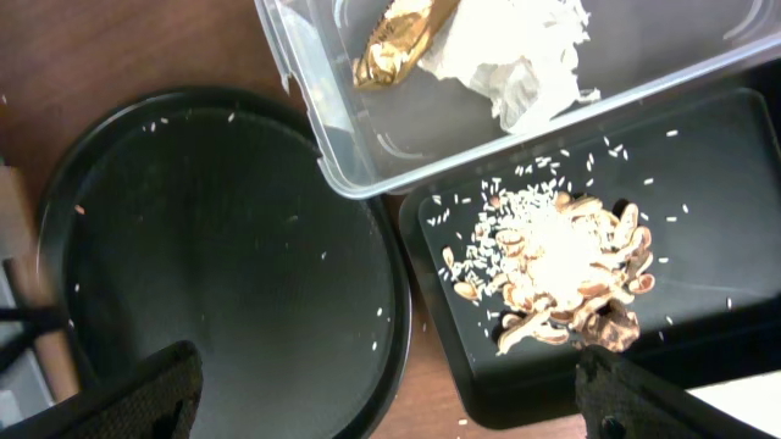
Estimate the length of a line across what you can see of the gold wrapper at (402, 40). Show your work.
True span ≈ 3.8 cm
Edge pixels: (378, 23), (422, 54)
Span in pixels = √((422 - 378)² + (54 - 23)²) = 54 px
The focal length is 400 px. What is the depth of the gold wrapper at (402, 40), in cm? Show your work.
Distance = focal length × true span / span in pixels = 400 × 3.8 / 54 = 28.1 cm
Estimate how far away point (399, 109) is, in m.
0.311
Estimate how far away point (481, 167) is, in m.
0.305
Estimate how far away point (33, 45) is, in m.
0.375
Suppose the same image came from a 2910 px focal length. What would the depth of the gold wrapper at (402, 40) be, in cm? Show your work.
Distance = focal length × true span / span in pixels = 2910 × 3.8 / 54 = 204.8 cm
